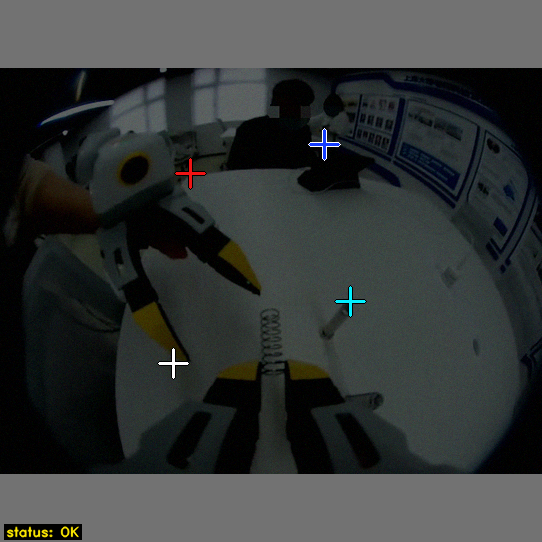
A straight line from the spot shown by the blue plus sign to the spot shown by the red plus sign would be 244.5 centimeters long.
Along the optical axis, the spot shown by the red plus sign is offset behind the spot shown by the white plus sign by 252.8 centimeters.
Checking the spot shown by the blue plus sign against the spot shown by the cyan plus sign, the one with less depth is the spot shown by the cyan plus sign.
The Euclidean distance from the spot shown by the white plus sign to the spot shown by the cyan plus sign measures 22.2 centimeters.
